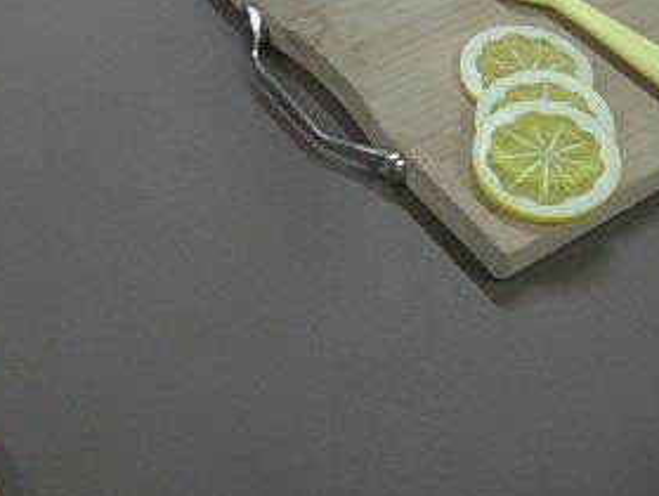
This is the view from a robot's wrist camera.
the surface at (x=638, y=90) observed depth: 45.5 centimeters
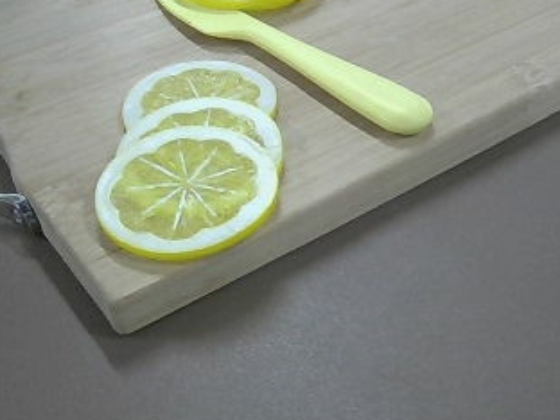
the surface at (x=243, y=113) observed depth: 30.2 centimeters
